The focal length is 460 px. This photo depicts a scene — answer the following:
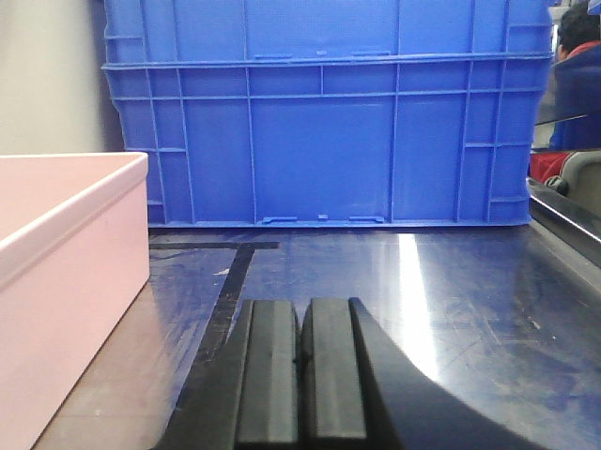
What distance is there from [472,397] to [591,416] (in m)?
0.056

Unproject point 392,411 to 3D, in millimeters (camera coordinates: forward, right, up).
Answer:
(66, 13, -29)

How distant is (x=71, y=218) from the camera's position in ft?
0.817

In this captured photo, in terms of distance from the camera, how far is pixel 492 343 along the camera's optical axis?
29.2 cm

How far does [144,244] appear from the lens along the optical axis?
37.8cm

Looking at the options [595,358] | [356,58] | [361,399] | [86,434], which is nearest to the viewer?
[361,399]

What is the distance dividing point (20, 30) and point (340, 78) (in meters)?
0.282

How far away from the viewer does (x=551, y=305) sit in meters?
0.336

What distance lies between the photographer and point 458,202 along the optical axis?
0.467 metres

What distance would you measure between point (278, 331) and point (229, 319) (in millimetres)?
240

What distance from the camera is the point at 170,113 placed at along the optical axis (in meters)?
0.456

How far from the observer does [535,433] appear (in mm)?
222

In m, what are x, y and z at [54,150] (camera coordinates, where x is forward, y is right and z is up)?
(0.443, -0.230, 0.056)

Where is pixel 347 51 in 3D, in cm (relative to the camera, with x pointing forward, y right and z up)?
(43.3, 4.6, 14.8)

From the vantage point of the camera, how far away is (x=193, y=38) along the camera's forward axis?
0.438 metres

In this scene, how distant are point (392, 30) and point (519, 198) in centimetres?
20.9

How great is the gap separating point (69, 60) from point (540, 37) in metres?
0.438

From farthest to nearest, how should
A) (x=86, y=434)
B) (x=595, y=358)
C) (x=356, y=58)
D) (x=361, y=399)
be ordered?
(x=356, y=58)
(x=595, y=358)
(x=86, y=434)
(x=361, y=399)

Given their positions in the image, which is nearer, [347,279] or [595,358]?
[595,358]

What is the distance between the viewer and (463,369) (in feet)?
0.879

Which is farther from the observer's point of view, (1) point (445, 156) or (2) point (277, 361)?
(1) point (445, 156)

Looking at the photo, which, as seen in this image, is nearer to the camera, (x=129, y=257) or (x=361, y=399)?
(x=361, y=399)

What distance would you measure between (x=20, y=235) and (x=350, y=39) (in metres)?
0.330
